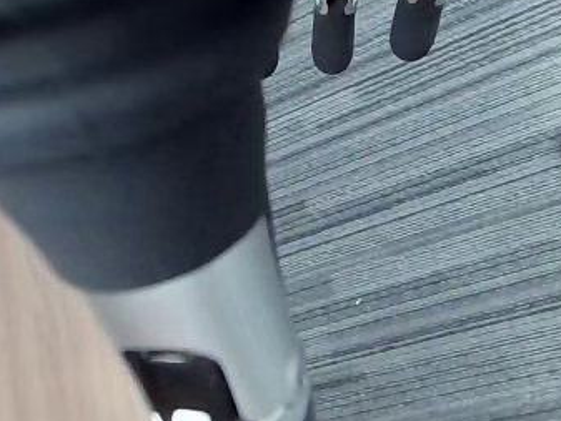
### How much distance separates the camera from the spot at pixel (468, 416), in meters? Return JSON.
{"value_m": 0.552}

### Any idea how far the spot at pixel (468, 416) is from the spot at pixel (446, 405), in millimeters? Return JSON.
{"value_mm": 23}

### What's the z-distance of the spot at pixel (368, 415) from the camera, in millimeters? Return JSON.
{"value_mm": 591}

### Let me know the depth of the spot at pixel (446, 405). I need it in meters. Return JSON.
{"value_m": 0.561}

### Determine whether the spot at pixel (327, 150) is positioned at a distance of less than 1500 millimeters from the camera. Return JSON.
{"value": true}

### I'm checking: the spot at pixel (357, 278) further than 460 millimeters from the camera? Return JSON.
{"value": true}

